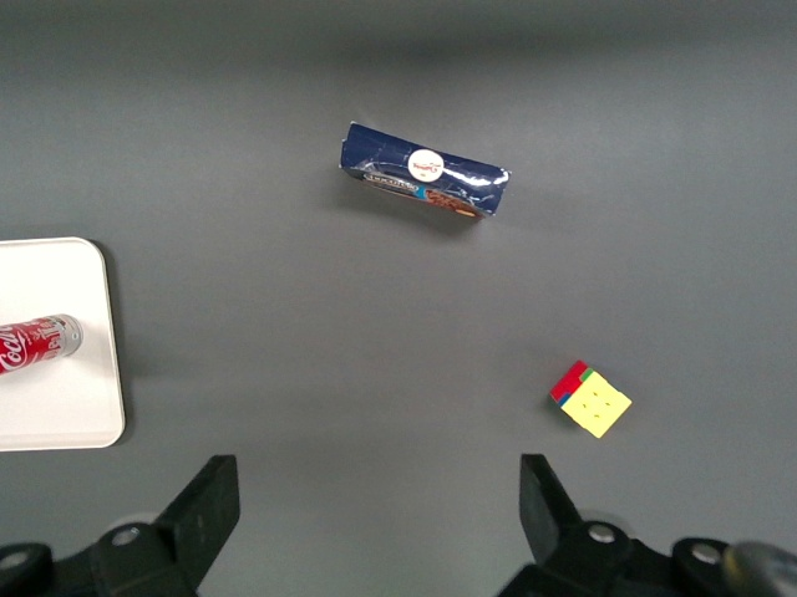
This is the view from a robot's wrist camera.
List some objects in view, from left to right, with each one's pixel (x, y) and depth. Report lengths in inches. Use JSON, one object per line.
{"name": "red soda can", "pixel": [57, 336], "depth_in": 22.2}
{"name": "white tray", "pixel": [75, 401], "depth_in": 23.9}
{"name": "blue snack package", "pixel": [461, 185], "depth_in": 17.3}
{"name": "yellow puzzle cube", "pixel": [583, 394], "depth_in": 20.9}

